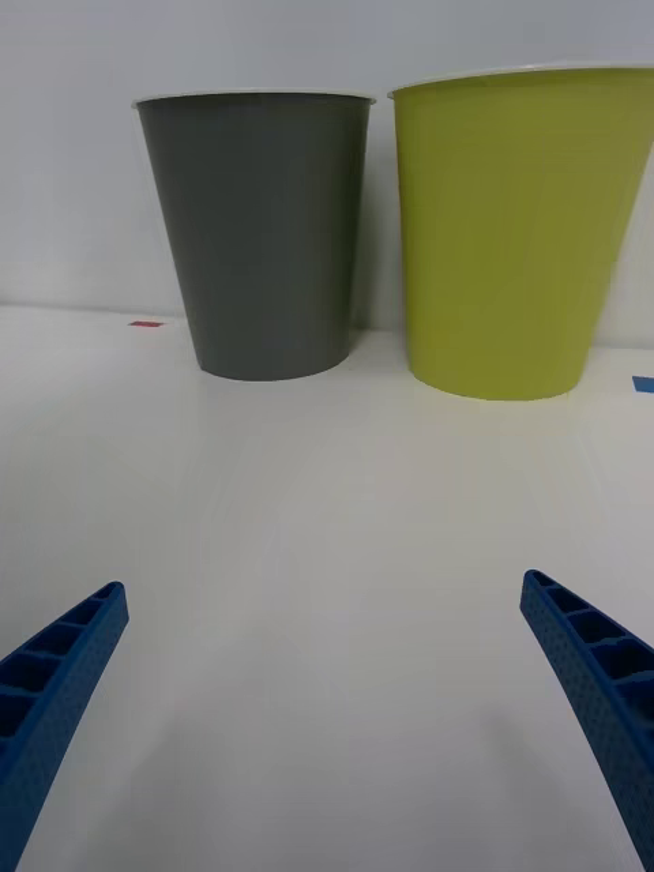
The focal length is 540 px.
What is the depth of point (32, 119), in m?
0.648
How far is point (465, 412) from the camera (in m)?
0.428
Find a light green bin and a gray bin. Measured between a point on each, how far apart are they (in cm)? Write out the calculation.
Light green bin: pixel (518, 233), depth ≈ 37.9 cm
Gray bin: pixel (260, 233), depth ≈ 43.2 cm
Offset across the image ≈ 19.1 cm
Depth offset = 43.2 - 37.9 = 5.3 cm
Distance = √(offset across the image² + depth offset²) = √(19.1² + 5.3²) = 19.8 cm
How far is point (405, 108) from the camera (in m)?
0.391
